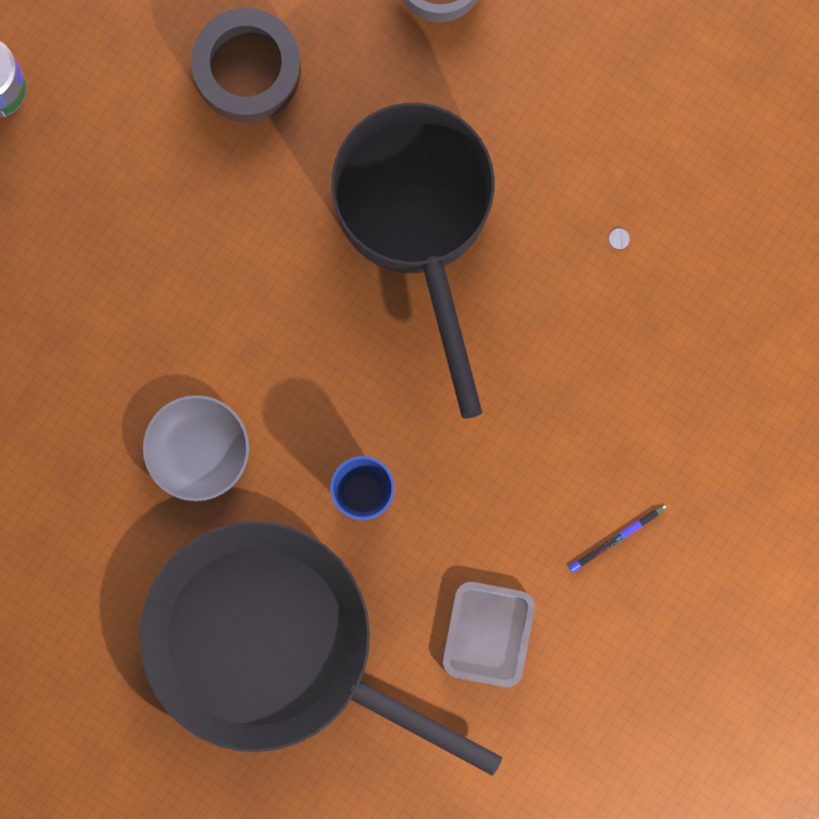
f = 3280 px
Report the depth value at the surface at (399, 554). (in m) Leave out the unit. 3.46
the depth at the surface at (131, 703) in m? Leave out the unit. 3.45
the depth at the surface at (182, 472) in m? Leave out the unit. 3.46
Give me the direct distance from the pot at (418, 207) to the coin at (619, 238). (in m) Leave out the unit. 0.22
